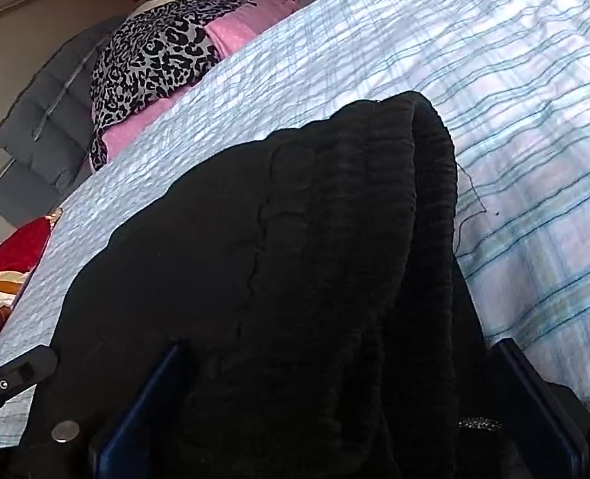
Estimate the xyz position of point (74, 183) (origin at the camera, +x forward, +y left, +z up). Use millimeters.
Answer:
(1497, 908, 222)

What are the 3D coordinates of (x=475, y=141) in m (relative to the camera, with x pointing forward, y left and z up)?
(0.186, -0.089, 0.049)

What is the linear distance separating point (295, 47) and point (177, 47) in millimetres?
654

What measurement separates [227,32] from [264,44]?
1.643 ft

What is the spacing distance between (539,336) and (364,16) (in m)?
0.487

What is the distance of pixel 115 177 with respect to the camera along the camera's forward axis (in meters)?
0.762

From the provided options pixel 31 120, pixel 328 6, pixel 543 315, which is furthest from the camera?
pixel 31 120

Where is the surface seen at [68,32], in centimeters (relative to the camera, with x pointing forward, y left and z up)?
(218.7, 155.2, 135.8)

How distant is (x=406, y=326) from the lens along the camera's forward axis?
0.336 ft

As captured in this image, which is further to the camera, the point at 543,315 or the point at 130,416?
the point at 543,315

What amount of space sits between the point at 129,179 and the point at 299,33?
399 millimetres

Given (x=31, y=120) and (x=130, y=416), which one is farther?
(x=31, y=120)

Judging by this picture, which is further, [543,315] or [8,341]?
[8,341]

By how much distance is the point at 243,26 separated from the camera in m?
1.078

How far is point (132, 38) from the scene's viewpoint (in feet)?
4.053

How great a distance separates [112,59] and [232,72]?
930 millimetres

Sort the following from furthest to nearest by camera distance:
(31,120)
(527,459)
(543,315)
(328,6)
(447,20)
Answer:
(31,120) → (328,6) → (447,20) → (543,315) → (527,459)

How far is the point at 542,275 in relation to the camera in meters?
0.108

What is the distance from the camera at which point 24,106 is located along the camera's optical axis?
1374 mm

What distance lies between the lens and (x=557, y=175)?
0.127 metres

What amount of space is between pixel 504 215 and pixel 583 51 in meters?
0.131

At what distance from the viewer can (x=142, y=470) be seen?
7.8cm

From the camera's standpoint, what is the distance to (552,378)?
0.088m
